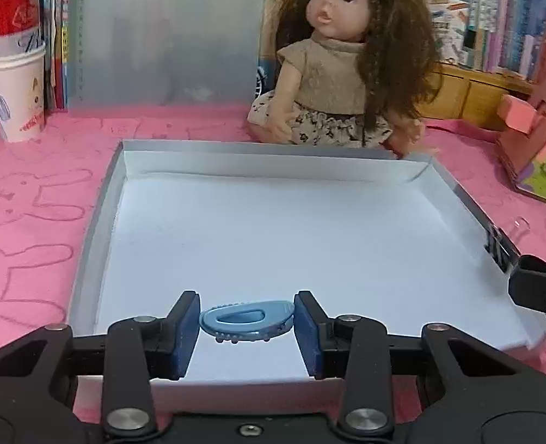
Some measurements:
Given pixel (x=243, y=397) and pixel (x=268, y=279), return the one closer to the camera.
Pixel (x=243, y=397)
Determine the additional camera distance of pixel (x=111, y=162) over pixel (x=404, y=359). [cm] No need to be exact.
20 centimeters
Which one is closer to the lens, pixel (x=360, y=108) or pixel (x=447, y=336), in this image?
Pixel (x=447, y=336)
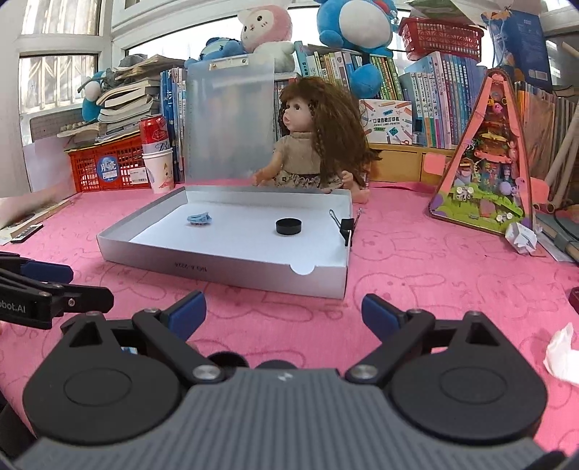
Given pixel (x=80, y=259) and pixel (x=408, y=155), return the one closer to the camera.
Pixel (x=80, y=259)
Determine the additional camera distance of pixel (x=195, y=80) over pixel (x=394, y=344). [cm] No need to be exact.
49 centimeters
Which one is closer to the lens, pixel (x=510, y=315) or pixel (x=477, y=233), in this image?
Pixel (x=510, y=315)
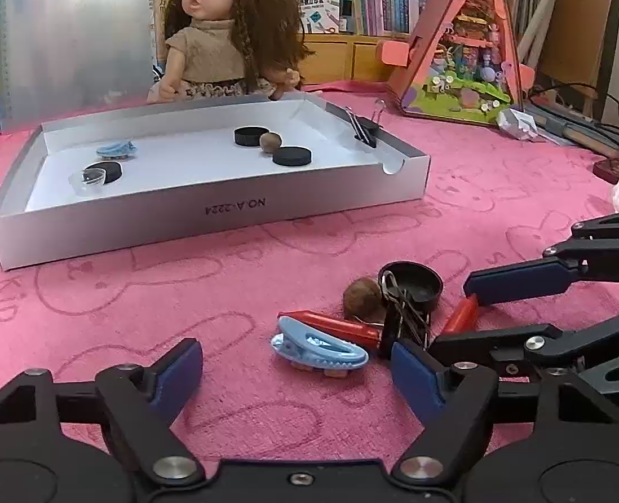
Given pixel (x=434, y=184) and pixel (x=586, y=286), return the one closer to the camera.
Pixel (x=586, y=286)
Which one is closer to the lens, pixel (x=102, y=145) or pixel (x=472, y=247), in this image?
Pixel (x=472, y=247)
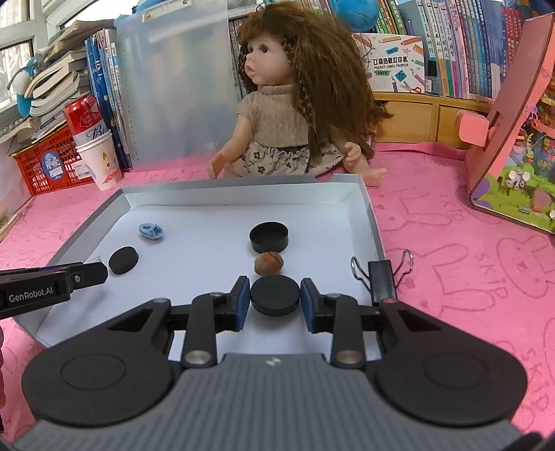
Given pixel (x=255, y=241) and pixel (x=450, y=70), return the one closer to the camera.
Pixel (x=255, y=241)
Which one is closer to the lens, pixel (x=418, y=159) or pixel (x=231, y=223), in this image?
Pixel (x=231, y=223)
